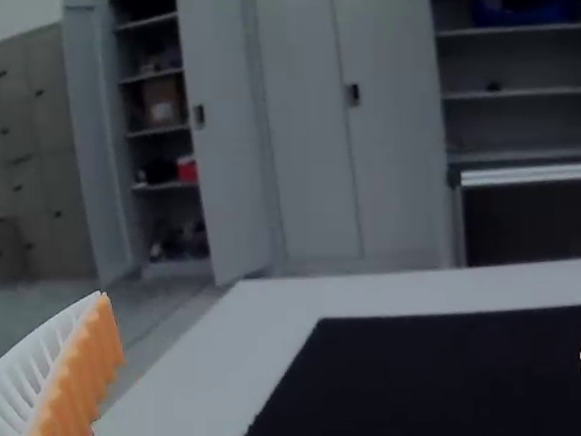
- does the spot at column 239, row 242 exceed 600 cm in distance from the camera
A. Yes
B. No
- B. No
